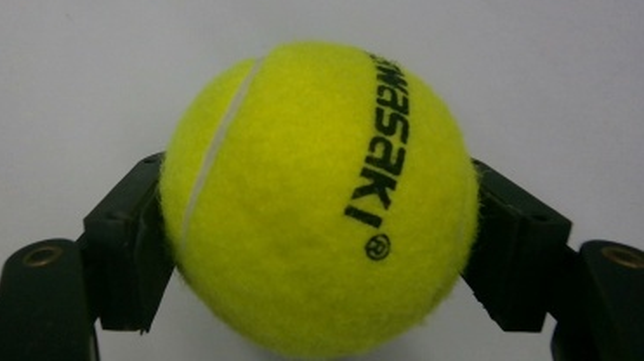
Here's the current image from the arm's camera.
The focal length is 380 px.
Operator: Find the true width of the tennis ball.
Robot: The tennis ball is roughly 59 millimetres across.
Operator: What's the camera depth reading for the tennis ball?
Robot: The z-distance from the camera to the tennis ball is 59 millimetres.
